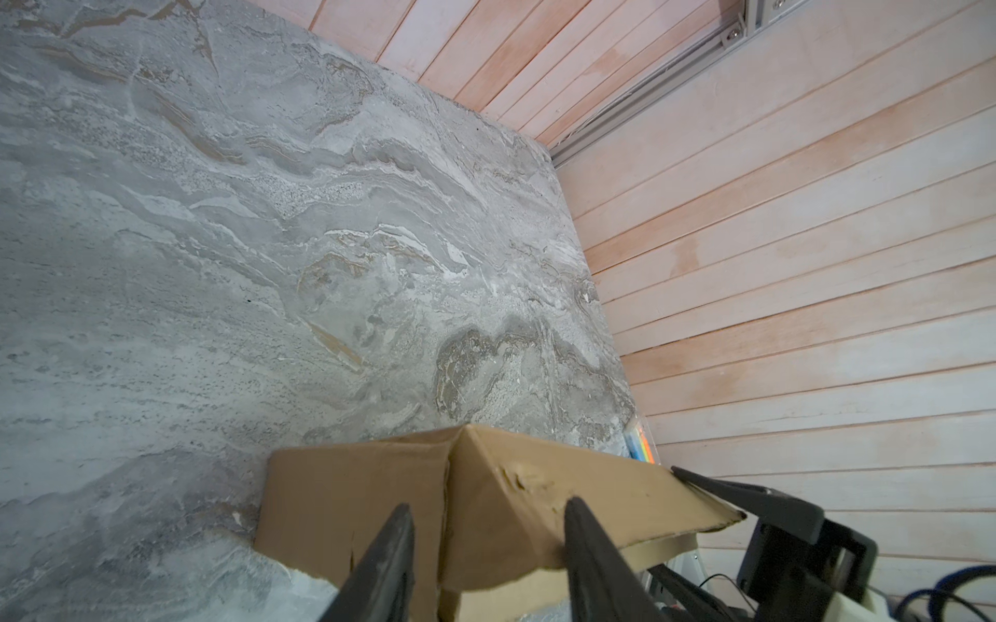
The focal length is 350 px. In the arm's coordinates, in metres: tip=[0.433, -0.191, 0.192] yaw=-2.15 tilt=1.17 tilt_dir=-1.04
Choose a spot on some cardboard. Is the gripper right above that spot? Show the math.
Cardboard: at (485, 482)
Where the gripper would land: (482, 522)
Offset right in the image ≈ 0.002 m
Offset up in the image ≈ 0.010 m
Image right, in the arm's axes = (cos(yaw), sin(yaw)) = (cos(-2.15), sin(-2.15)) = (-0.547, -0.837)
Image up, in the arm's axes = (-sin(yaw), cos(yaw)) = (0.837, -0.547)
Move = offset right × image right + offset up × image up = 0.002 × (-0.547, -0.837) + 0.010 × (0.837, -0.547) = (0.007, -0.007) m
Target = tip + move = (0.433, -0.191) + (0.007, -0.007) = (0.440, -0.198) m
Length of the move = √(0.007² + (-0.007)²) = 0.010 m
Lined up (within 0.02 m)? 0.010 < 0.02, so yes
